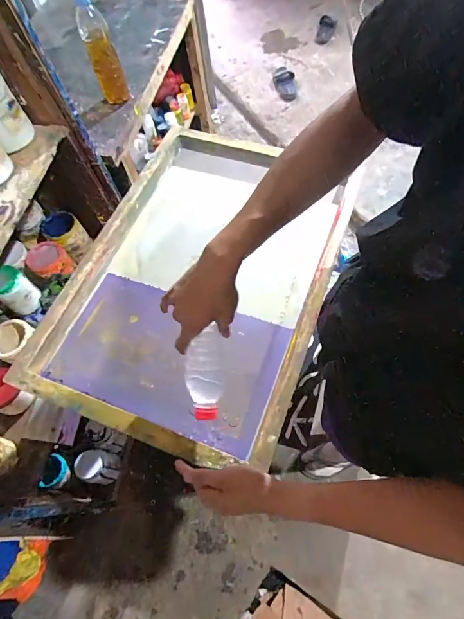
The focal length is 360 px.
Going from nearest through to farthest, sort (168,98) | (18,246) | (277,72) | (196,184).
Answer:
(196,184), (18,246), (168,98), (277,72)

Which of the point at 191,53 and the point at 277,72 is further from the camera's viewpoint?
the point at 277,72

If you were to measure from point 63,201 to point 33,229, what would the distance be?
15.8 cm

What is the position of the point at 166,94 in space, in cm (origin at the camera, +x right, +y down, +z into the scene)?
(-27.3, -90.6, 151.9)

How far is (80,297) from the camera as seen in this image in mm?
692

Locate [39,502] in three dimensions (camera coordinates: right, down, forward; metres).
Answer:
(-0.598, 0.602, 1.126)

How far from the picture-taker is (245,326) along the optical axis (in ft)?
2.134

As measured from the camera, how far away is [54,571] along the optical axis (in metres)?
1.351

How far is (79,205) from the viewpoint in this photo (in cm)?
104.5

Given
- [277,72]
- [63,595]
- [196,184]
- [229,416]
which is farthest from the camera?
[277,72]

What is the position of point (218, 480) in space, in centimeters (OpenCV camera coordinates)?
(-1.7, 21.9, 45.7)

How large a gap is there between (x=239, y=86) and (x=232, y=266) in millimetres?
2443

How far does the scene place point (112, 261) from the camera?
0.729m

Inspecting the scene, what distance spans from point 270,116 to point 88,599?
2.543 metres

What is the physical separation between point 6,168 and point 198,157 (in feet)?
1.328

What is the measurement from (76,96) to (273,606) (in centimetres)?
174.2

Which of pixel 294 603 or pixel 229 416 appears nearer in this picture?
pixel 229 416

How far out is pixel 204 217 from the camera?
785 mm

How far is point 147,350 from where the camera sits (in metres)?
0.658

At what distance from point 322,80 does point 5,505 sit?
272.6cm

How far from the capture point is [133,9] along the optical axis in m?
1.264

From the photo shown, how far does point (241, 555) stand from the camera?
4.032 feet

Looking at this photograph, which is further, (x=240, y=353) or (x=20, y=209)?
(x=20, y=209)
